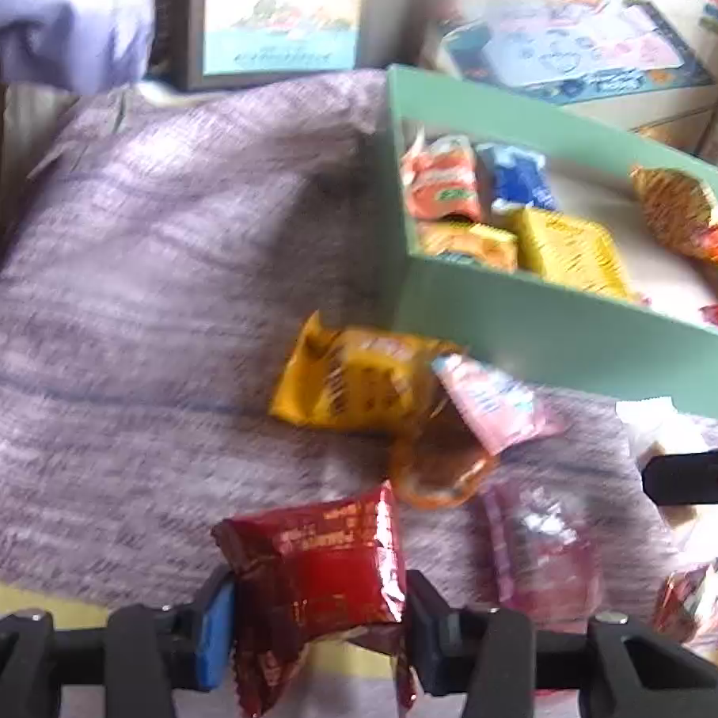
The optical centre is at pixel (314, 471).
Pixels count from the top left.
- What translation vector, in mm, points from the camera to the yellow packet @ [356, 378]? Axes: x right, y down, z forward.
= 15, -21, 211
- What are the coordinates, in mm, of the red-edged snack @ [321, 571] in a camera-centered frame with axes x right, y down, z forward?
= 1, 31, 133
